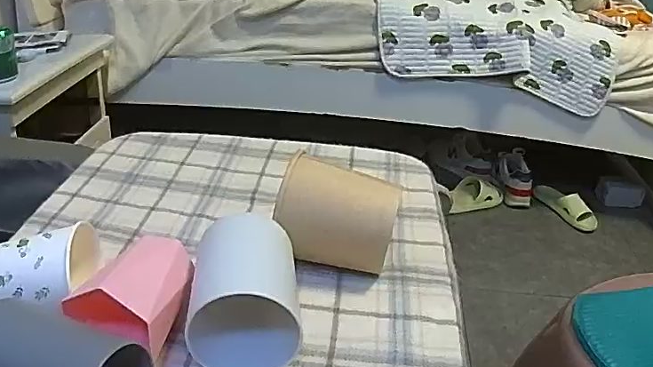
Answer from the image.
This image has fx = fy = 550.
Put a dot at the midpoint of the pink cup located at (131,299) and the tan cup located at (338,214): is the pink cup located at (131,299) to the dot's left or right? left
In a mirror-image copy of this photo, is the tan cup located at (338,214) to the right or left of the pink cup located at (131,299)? left
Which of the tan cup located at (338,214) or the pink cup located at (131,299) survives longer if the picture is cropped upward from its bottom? the tan cup
